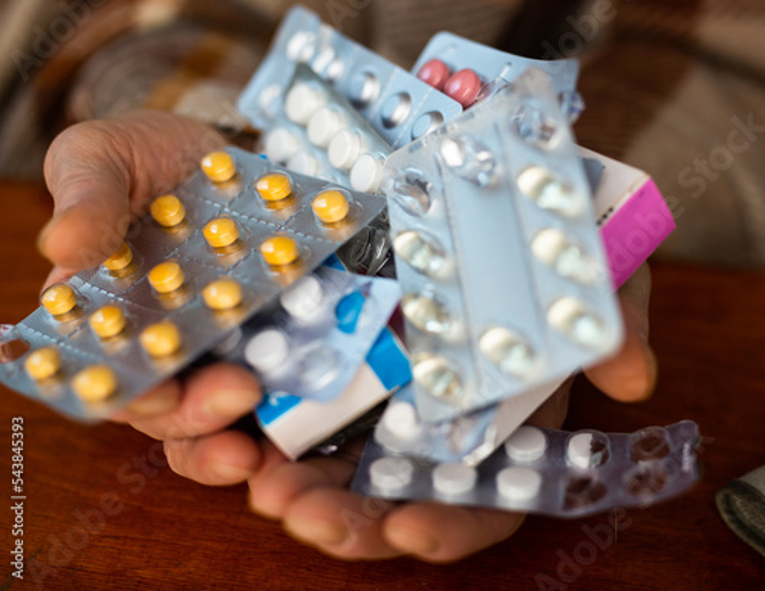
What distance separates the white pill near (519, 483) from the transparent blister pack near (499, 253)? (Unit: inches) 2.5 in
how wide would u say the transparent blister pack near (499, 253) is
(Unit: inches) 2.3 in
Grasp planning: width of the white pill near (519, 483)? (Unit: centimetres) 1.2 cm
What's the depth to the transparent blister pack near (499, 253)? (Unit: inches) 12.7 in
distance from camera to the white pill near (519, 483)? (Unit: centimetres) 32.0 cm
